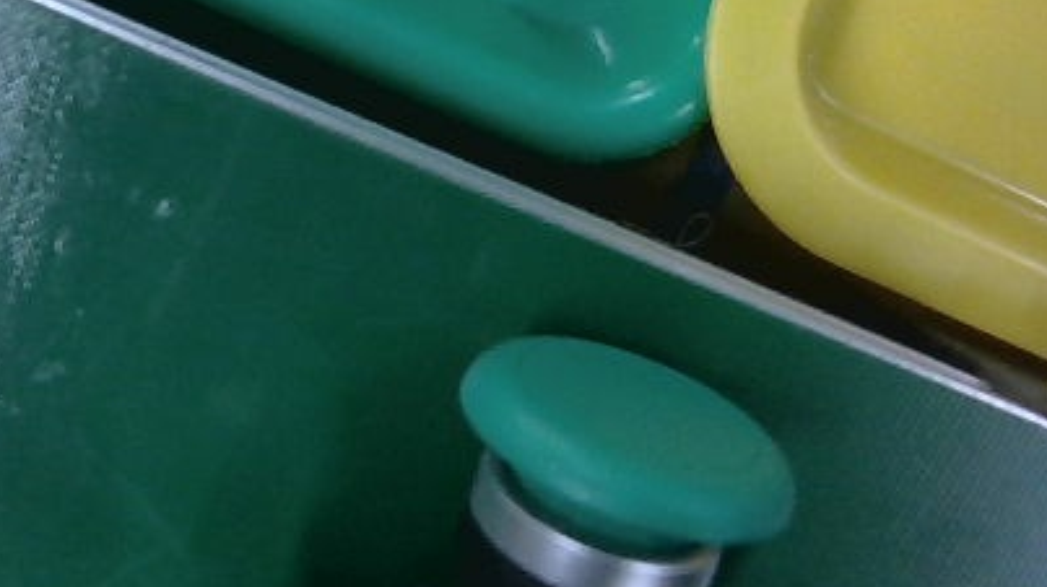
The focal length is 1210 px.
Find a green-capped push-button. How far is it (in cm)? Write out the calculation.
Pixel: (637, 461)
Edges: (463, 388), (788, 519)
Span in the image = √((788 − 463)² + (519 − 388)²) = 350 px
Real span ≈ 4.0 cm
Depth = focal length × real span ÷ span in the image = 1210 × 4.0 ÷ 350 = 13.8 cm
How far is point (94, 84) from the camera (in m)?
0.147
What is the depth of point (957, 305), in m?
0.194
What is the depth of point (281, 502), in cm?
15.7
